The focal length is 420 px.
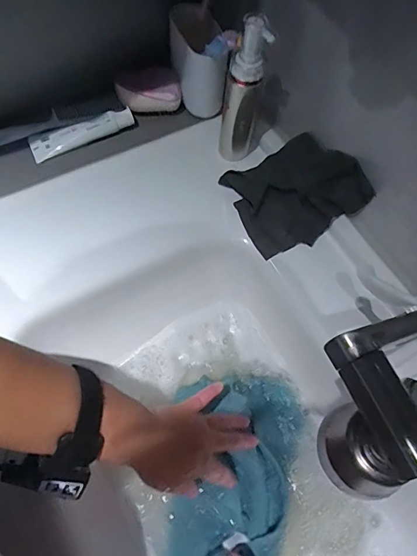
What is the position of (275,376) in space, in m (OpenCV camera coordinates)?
(0.085, 0.126, 0.533)

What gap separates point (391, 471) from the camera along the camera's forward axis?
226 millimetres

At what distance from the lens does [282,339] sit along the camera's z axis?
0.541 m

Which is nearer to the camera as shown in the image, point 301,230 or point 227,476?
point 227,476

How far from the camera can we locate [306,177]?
506mm

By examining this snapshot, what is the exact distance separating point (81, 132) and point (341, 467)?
489mm

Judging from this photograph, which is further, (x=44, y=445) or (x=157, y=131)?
(x=157, y=131)

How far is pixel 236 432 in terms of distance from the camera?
45.6 cm

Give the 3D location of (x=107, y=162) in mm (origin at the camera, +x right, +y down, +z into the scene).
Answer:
(-134, -153, 553)

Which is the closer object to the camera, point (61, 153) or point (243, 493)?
point (243, 493)

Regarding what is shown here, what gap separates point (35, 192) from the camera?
1.738ft

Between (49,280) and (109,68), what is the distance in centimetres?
29.6

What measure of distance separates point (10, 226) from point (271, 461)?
0.421 m

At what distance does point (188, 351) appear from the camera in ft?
1.778

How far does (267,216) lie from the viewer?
52.3 centimetres

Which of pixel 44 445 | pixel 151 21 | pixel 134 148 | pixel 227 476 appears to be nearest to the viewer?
pixel 44 445

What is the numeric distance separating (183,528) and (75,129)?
497 millimetres

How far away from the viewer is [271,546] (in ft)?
1.505

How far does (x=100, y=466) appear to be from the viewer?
46.3cm

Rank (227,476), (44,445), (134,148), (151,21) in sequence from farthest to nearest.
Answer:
1. (134,148)
2. (151,21)
3. (227,476)
4. (44,445)

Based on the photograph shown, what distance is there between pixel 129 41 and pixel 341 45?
0.257 meters

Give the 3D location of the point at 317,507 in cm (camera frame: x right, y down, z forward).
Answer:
(12.2, 25.7, 47.2)

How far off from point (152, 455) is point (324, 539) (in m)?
0.234
